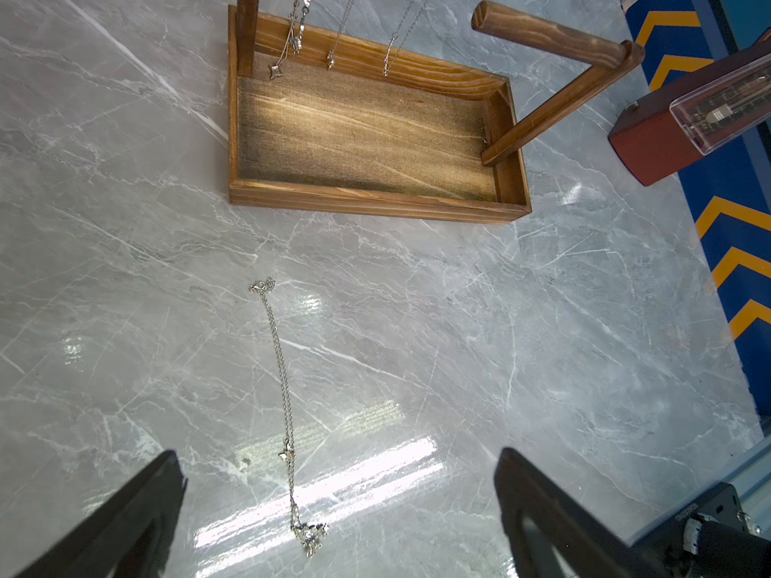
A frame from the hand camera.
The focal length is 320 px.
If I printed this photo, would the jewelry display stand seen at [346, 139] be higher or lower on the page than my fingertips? higher
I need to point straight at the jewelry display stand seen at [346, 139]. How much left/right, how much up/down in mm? 6 millimetres to the right; 63 millimetres up
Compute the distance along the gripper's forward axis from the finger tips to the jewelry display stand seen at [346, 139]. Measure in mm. 285 millimetres
